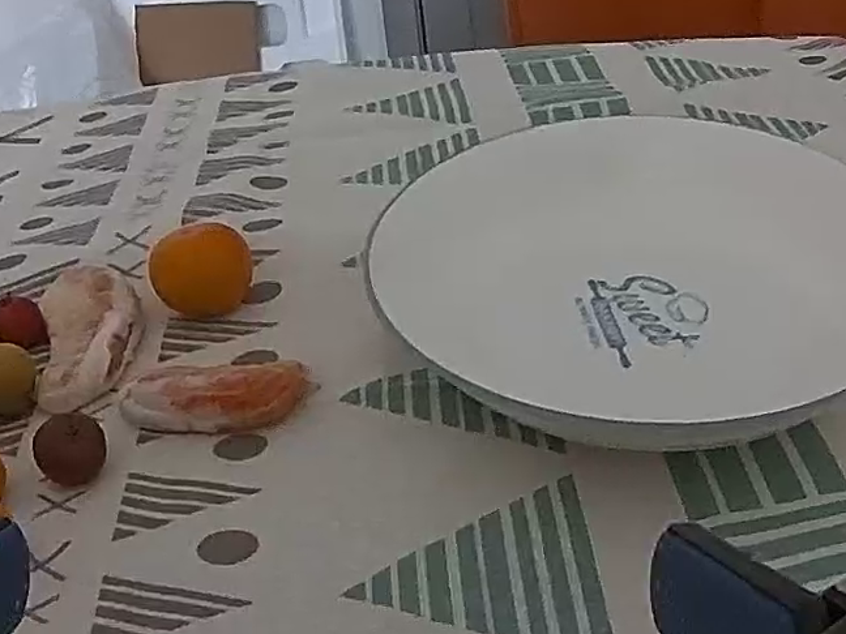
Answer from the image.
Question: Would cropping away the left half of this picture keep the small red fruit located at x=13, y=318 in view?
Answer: No

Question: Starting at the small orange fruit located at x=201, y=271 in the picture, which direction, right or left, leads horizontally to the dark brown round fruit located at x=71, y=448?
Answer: Left

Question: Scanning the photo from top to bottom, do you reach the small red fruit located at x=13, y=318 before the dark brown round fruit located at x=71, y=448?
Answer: Yes

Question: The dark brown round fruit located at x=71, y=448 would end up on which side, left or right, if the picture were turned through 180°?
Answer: Right

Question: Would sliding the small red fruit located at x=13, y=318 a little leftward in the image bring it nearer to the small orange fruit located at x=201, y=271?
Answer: No

